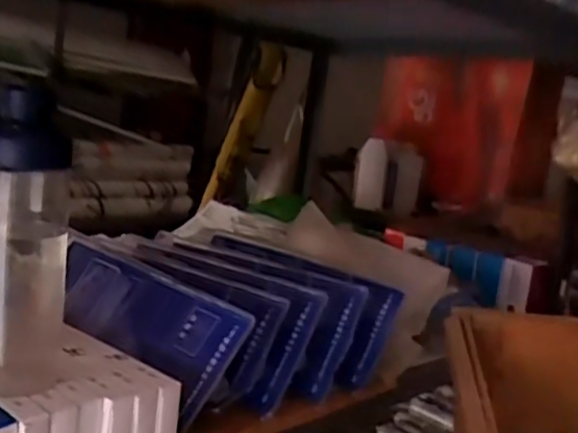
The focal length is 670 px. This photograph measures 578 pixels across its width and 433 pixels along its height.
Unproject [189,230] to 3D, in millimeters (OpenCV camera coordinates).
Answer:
(-205, 29, 1373)

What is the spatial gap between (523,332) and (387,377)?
226 millimetres

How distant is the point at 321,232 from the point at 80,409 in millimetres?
540

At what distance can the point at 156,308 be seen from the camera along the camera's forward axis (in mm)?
678

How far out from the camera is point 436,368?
2.952 ft

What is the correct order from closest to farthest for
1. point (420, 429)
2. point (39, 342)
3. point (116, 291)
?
point (39, 342), point (116, 291), point (420, 429)

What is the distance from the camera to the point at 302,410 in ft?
2.292

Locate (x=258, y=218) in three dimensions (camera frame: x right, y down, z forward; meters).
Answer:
(-0.060, 0.003, 1.335)

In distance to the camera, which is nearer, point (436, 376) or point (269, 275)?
point (269, 275)

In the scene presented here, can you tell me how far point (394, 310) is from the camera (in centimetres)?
78.2

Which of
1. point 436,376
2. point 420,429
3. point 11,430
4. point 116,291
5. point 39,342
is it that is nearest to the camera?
point 11,430

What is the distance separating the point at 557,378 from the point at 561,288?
533 mm

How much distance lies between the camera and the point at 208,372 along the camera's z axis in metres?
0.601

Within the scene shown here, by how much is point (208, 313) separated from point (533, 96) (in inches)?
37.87

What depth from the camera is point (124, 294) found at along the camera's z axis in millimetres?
716

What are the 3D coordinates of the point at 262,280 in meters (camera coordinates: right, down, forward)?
(-0.029, 0.070, 0.735)

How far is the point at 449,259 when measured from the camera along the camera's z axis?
3.794 ft

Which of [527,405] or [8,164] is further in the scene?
[527,405]

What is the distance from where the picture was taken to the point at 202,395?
1.932ft

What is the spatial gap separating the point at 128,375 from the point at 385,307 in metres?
0.334

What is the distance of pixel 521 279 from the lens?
42.67 inches

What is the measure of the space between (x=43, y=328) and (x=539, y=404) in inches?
17.92

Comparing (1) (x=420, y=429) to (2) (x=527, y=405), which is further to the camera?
(1) (x=420, y=429)
